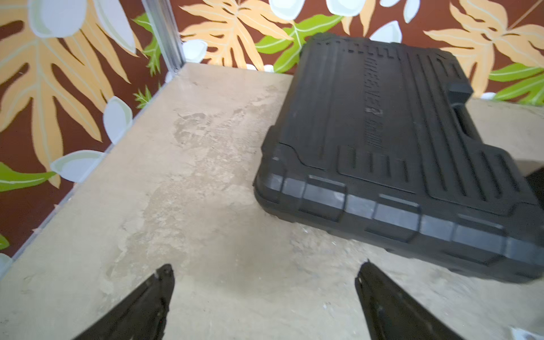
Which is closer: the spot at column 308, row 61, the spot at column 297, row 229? the spot at column 297, row 229
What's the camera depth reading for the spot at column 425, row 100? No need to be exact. 26 centimeters
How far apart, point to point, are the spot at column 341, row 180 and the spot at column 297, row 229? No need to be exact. 9 centimeters
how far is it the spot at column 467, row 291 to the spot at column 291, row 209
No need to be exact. 21 centimeters
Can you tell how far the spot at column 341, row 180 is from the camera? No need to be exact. 19 centimeters
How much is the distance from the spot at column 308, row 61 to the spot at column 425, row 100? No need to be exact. 18 centimeters
